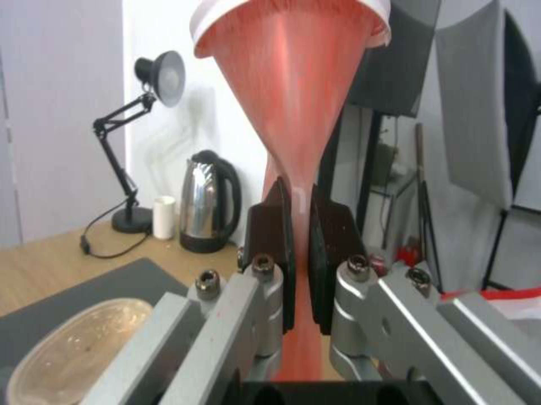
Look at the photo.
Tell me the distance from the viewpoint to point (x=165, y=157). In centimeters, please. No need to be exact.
Around 115 cm.
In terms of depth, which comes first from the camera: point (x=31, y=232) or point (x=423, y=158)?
Point (x=31, y=232).
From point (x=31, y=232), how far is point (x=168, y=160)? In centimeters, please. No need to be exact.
Around 63 cm.
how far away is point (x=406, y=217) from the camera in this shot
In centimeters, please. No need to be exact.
Around 264 cm.
